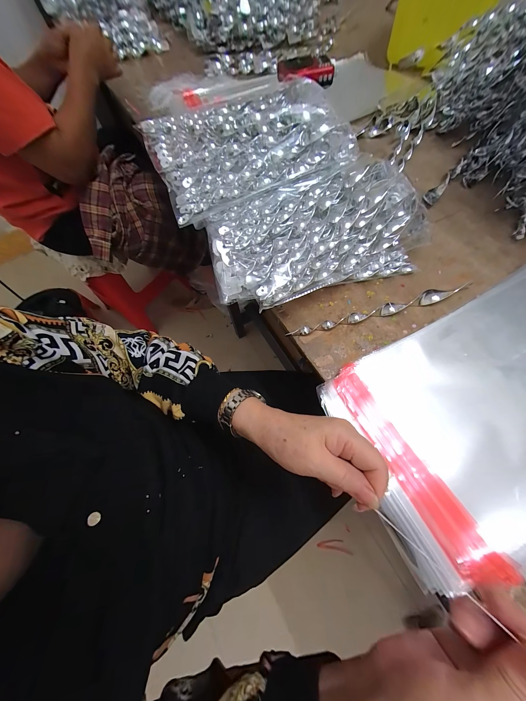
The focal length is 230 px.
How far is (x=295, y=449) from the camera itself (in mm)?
201

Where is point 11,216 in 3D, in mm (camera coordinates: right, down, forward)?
(-607, -323, 556)

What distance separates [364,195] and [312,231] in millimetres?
109

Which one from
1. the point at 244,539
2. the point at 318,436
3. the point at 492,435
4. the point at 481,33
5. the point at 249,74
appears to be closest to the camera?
the point at 318,436

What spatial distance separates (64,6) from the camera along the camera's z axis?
2.223ft

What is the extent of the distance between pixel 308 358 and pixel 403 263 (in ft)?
0.716

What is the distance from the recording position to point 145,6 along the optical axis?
59.3cm

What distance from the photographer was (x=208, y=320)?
1160 millimetres

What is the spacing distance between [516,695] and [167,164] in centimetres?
58.4

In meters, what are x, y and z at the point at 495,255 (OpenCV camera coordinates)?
(0.395, -0.161, 0.391)

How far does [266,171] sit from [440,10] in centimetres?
85.7

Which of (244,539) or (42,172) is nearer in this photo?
(244,539)

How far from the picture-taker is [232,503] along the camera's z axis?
350 millimetres

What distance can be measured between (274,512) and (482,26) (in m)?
1.028

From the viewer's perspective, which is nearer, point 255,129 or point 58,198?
point 255,129

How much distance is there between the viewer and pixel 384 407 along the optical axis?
293 millimetres

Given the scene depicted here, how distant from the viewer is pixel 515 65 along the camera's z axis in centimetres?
41.3

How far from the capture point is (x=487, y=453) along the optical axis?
0.260 m

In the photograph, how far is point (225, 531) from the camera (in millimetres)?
331

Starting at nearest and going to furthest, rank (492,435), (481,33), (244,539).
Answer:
(492,435)
(244,539)
(481,33)

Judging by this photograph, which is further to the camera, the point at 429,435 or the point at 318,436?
the point at 429,435

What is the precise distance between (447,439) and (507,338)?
0.163 m

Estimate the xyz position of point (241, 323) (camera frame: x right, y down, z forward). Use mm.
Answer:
(-100, -125, 1087)
